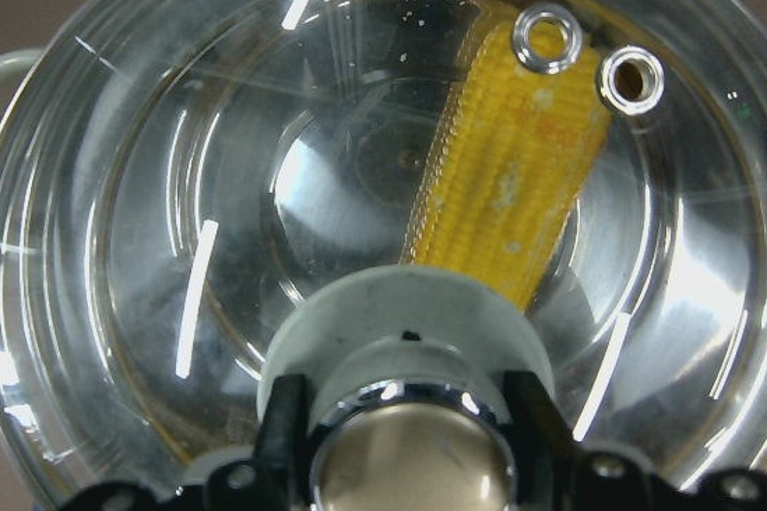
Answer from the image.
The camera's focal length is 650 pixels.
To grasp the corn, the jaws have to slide right.
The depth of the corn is 218 millimeters.
